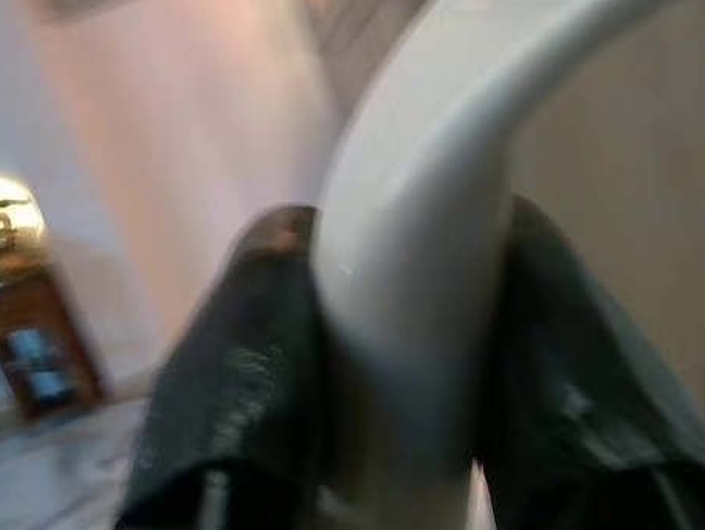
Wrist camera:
Q1. How far away from the viewer does point <369, 523> sit? Give it in m. No need to be exact. Use a full sentence.
A1. The estimated depth of point <369, 523> from the camera is 0.08 m.

Q2. does point <485, 245> sit further than 0.03 m away from the lens
A2. Yes.

Q3. Which is closer: point <680, 117>, point <409, 302>? Use a full sentence.
A3. Between point <680, 117> and point <409, 302>, the lens is nearest to point <409, 302>.

Q4. In three-dimensional space, how far apart are point <485, 245> and point <369, 523>? Give it in m. No need to be exact. Use a full sentence.
A4. The 3D distance between point <485, 245> and point <369, 523> comes to 0.04 m.

Q5. Distance of point <496, 292> from the lens? Give it in m. No need to be exact. Use a full sentence.
A5. From the lens, point <496, 292> is about 0.07 m away.

Q6. I'd like to know the distance between point <680, 117> and point <352, 259>. Give it in m. No need to be exact. Use a full sentence.
A6. Point <352, 259> lies at a distance from point <680, 117> of about 1.03 m.

Q7. Estimate how far from the lens point <352, 259> is. Give it in m. No need to be exact. Use a full sentence.
A7. Seen from the camera, point <352, 259> lies at a depth of 0.06 m.

